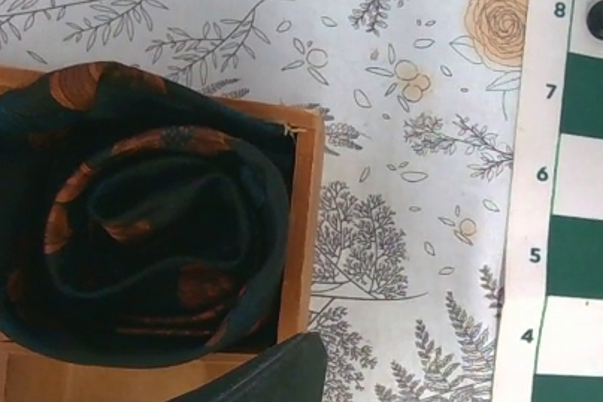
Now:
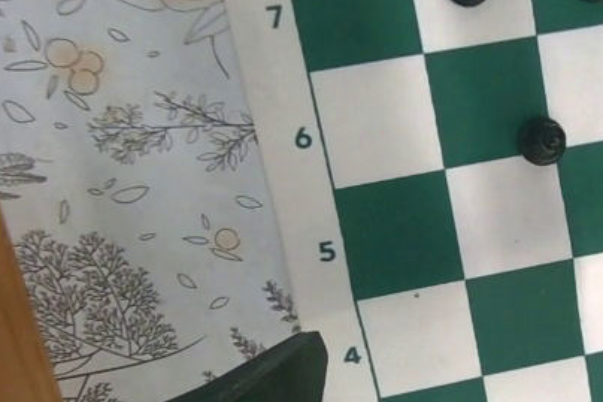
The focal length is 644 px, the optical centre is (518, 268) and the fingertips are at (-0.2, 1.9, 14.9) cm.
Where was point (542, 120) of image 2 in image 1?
out of view
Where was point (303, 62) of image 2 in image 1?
[558, 125]
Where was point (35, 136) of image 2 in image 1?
[366, 118]
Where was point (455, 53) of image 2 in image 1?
out of view
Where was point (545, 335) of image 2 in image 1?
out of view
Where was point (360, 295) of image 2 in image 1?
[550, 292]
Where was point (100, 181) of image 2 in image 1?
[397, 161]
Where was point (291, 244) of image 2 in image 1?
[512, 243]
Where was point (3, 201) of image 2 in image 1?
[327, 154]
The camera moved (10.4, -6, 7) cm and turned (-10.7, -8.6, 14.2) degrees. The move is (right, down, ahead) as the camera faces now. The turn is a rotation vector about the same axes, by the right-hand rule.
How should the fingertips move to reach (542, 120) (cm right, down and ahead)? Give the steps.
Same point in image 1: out of view, so can't triangulate
Estimated depth ≈ 21.0 cm
Right of the camera = (x - centre x) * depth / focal length = (542 - 518) * 21.0 / 644 = 0.8 cm
Down from the camera = (y - centre y) * depth / focal length = (120 - 268) * 21.0 / 644 = -4.8 cm
Offset = (right, down, depth) - fingertips = (0.8, -4.8, 21.0) - (-0.2, 1.9, 14.9) = (1.0, -6.7, 6.1) cm
Between the fingers? no
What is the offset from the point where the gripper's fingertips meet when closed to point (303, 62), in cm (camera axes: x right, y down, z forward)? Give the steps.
Same point in image 1: (558, 125)
Lens distortion: small
Corrected for the turn = (558, 125) rotated by (10.7, 8.6, -14.2) degrees = (606, -30)
Disparity in x = 606 - 303 = 303 px
Pixels from centre = 606 - 518 = 88 px
Depth = (focal length * move right - pixels from centre * move ahead) / disparity = (644 * 10.4 - 88 * 7) / 303 = (6697.6 - 616) / 303 = 6081.6 / 303 = 20.1 cm
Right of the camera = (x - centre x) * depth / focal length = (303 - 518) * 20.1 / 644 = -6.7 cm
Down from the camera = (y - centre y) * depth / focal length = (62 - 268) * 20.1 / 644 = -6.4 cm
Offset = (right, down, depth) - fingertips = (-6.7, -6.4, 20.1) - (-0.2, 1.9, 14.9) = (-6.5, -8.3, 5.2) cm
Between the fingers? no
